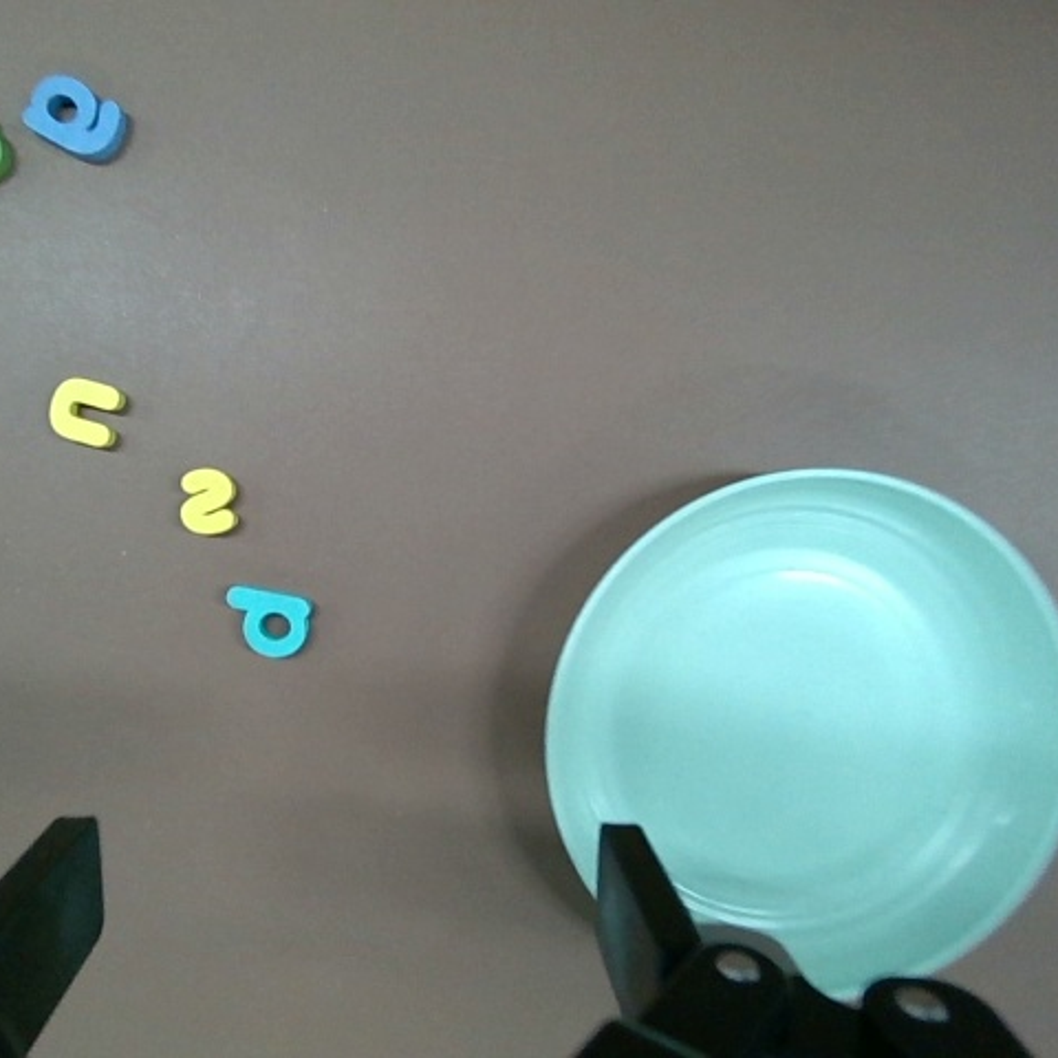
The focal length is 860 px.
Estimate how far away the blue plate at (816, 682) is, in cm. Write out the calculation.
Real span ≈ 17.8 cm
Edge pixels: (734, 922), (922, 490)
Span in the image = √((922 - 734)² + (922 - 490)²) = 471 px
Depth = focal length · real span / span in the image = 860 · 17.8 / 471 = 32.5 cm
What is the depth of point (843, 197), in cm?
32.4
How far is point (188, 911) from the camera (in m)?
0.337
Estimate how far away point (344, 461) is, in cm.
32.9
